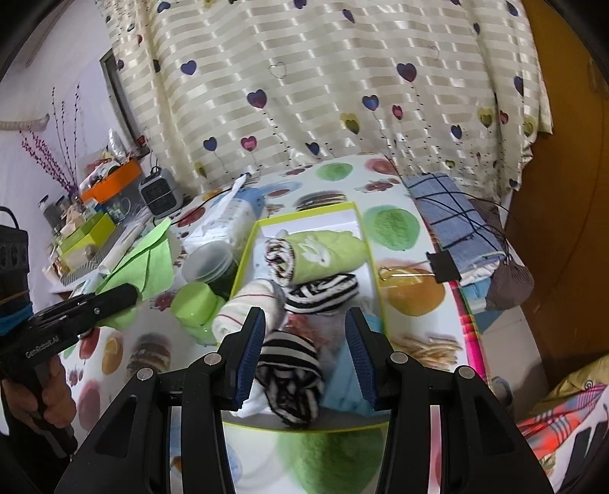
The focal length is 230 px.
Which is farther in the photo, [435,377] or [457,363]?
[457,363]

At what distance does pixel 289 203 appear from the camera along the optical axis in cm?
44.2

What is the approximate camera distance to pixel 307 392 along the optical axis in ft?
0.454

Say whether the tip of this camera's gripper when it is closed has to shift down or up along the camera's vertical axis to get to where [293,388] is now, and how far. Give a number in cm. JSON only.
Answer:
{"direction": "down", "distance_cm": 5.2}

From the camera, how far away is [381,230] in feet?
1.020

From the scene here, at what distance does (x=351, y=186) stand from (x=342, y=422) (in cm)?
38.5

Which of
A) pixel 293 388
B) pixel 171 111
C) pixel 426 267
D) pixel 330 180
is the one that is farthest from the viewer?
pixel 171 111

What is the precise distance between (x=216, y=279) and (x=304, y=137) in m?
0.557

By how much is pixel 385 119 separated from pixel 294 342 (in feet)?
2.124

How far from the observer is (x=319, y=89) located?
536mm

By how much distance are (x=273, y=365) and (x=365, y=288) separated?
0.139 m

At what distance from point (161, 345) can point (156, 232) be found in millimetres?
178

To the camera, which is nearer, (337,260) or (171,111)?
(337,260)

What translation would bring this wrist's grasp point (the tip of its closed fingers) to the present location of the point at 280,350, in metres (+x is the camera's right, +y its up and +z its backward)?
(-0.015, -0.024, -0.010)

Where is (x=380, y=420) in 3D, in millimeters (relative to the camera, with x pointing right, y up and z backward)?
(54, -116, -128)

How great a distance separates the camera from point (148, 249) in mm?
160

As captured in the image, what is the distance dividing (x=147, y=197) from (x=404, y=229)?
66.3cm

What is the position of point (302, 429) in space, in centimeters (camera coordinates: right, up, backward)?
(0.0, -12.8, -13.7)

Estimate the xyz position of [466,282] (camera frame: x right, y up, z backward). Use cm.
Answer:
(41.6, -7.0, -48.7)

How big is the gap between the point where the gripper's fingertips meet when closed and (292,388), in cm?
5.2

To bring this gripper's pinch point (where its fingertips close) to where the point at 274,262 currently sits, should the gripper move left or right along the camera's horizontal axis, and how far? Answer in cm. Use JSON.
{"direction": "left", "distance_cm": 2.7}

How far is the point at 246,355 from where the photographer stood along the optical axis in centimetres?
8.3

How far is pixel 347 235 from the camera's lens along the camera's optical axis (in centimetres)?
26.5

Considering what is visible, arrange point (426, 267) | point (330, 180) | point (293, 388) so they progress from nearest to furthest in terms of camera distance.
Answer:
point (293, 388)
point (426, 267)
point (330, 180)

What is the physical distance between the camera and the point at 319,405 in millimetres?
141

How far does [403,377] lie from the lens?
6.6 cm

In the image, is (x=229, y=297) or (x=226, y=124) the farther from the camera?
(x=226, y=124)
